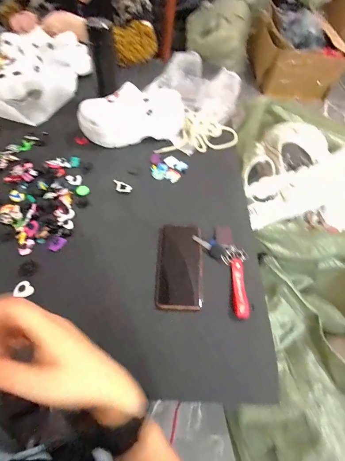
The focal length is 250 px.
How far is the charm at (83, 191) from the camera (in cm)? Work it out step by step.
Opposite edges: (75, 191), (90, 191)
Actual size parallel to the image plane: about 3.2 cm
Size in the image = 90 - 75 = 15 px
Distance from the camera = focal length * actual size / size in the image = 250 * 3.2 / 15 = 53.3 cm
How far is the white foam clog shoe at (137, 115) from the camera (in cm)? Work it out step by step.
Opposite edges: (78, 122), (184, 106)
Actual size parallel to the image plane: about 26.0 cm
Size in the image = sqrt((184 - 78)^2 + (122 - 106)^2) = 107 px
Distance from the camera = focal length * actual size / size in the image = 250 * 26.0 / 107 = 60.7 cm
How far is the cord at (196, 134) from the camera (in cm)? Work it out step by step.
Opposite edges: (154, 152), (237, 135)
Actual size parallel to the image plane: about 21.1 cm
Size in the image = sqrt((237 - 154)^2 + (152 - 135)^2) = 85 px
Distance from the camera = focal length * actual size / size in the image = 250 * 21.1 / 85 = 62.1 cm
